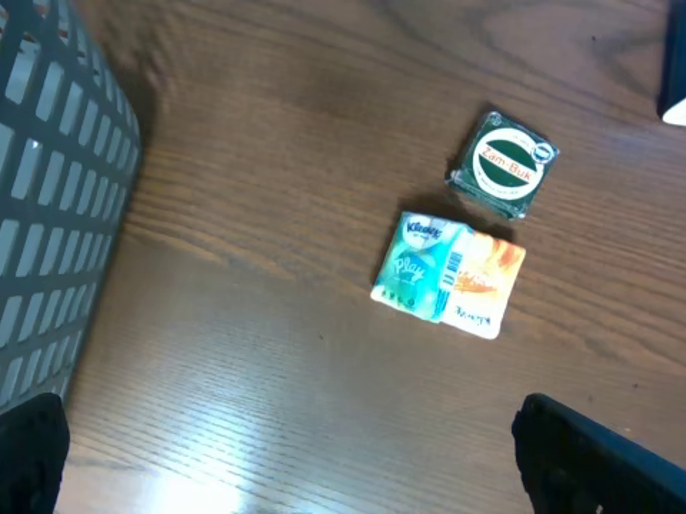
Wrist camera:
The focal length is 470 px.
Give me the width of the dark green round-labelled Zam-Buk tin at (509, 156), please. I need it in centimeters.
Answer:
roughly 6.2 cm
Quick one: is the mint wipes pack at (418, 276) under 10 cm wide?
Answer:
yes
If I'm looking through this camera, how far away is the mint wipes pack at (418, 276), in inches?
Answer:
roughly 13.4 in
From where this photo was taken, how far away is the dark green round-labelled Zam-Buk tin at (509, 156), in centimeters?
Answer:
roughly 35.9 cm
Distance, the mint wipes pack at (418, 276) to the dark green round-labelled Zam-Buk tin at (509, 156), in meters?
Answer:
roughly 0.122 m
